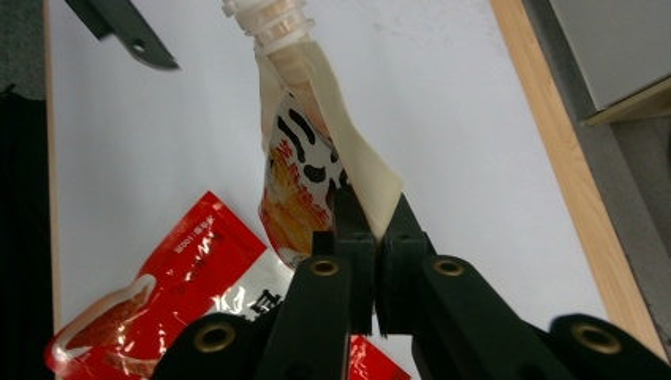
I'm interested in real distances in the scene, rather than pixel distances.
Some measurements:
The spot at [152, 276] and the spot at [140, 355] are 5 cm apart.
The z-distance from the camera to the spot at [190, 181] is 29 cm.
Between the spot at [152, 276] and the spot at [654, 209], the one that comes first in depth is the spot at [152, 276].
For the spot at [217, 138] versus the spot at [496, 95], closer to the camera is the spot at [217, 138].
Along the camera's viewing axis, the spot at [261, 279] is 28 cm out.
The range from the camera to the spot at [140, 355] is 23 cm.
